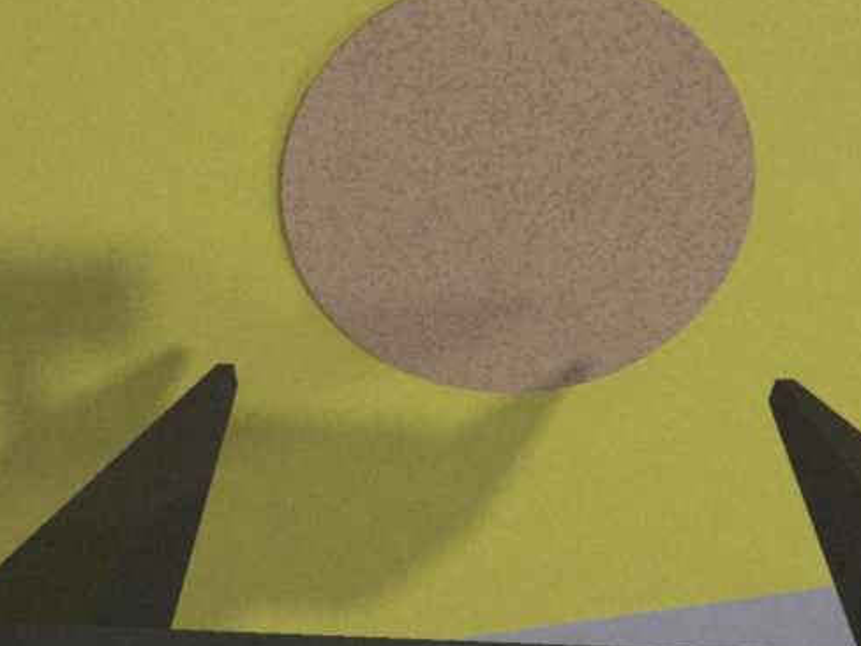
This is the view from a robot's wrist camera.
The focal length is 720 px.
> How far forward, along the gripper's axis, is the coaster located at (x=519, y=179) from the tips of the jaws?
Close to 4.4 cm.
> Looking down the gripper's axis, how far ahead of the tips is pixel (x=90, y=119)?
About 5.1 cm along the axis.
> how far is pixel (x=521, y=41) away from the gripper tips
The fingertips are 6.5 cm from pixel (x=521, y=41).
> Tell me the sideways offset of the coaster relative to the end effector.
Around 0.5 cm to the right.
